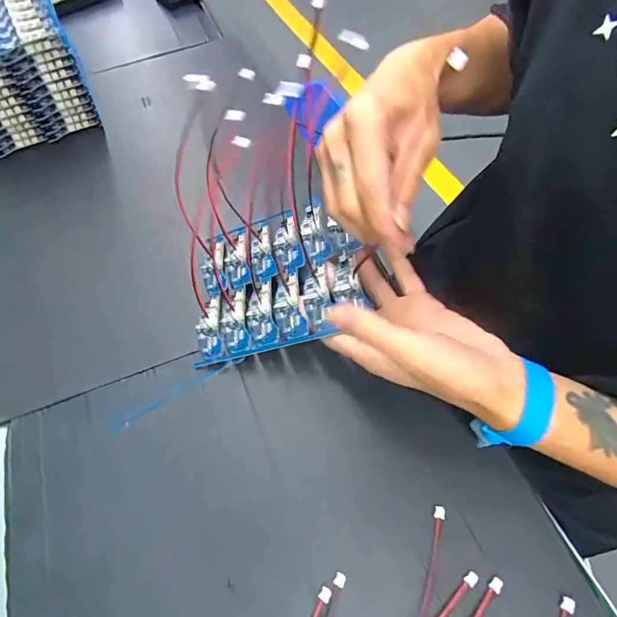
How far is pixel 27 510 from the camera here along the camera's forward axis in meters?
0.301

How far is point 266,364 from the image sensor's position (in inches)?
14.28

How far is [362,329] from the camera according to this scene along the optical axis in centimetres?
26.2

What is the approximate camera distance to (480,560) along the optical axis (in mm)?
293

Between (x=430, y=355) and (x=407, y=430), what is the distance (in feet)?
0.335

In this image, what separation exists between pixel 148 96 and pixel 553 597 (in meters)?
0.653

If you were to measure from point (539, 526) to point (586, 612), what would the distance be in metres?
0.048

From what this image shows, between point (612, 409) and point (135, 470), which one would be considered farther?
point (135, 470)

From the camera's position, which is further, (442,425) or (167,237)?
(167,237)

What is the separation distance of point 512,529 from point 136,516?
0.855ft

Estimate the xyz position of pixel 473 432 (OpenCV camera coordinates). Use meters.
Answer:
(0.122, 0.092, 0.331)

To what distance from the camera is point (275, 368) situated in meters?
0.362

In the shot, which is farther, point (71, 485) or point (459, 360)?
point (71, 485)

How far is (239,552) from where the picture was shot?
300mm

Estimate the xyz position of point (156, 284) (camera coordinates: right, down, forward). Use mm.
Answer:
(-182, -29, 493)

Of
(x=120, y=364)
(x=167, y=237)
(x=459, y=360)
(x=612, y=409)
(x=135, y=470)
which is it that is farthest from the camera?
(x=167, y=237)

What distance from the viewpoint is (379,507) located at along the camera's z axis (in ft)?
1.025

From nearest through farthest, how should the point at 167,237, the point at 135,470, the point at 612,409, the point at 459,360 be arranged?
the point at 459,360
the point at 612,409
the point at 135,470
the point at 167,237

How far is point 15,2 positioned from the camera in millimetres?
443

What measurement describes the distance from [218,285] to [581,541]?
1.411 ft

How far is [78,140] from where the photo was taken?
0.517 metres

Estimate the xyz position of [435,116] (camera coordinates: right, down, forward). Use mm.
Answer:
(80, -122, 268)

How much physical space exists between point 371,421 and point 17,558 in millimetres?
268
